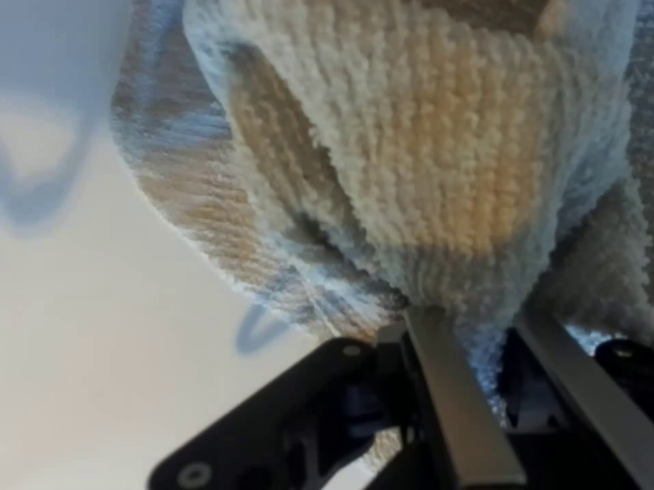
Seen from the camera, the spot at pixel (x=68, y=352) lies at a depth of 28.5 cm.
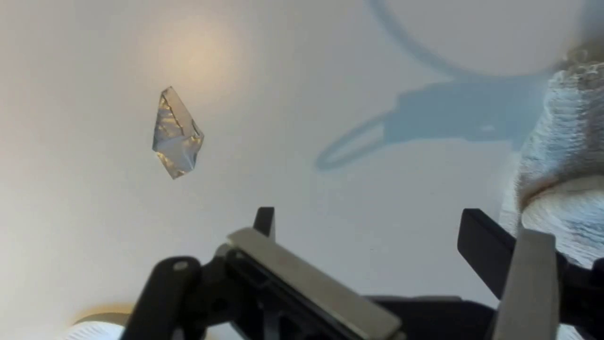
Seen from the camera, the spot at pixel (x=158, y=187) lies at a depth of 32.3 cm.
